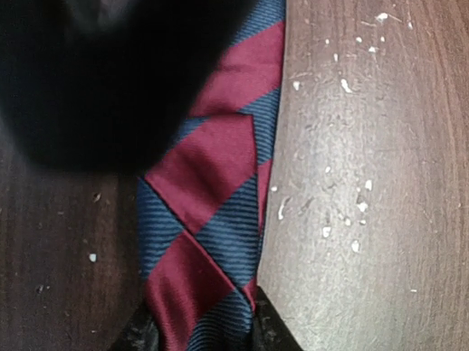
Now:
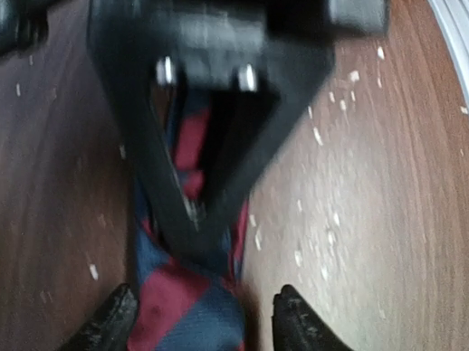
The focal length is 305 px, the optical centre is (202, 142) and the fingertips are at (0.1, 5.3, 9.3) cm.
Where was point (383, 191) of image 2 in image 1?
[418, 150]
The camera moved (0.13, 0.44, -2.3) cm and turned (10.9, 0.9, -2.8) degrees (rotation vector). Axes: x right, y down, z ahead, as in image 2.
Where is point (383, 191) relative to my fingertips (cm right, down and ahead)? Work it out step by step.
In image 1: (418, 150)
Lens distortion: too large to triangulate
Depth ≈ 12.6 cm
Right of the camera ≈ 8.6 cm
Down from the camera ≈ 2.3 cm
Offset = (right, down, depth) - fingertips = (8.6, 2.3, 12.6) - (0.1, 5.3, 9.3) = (8.5, -3.0, 3.3) cm
Between the fingers? no
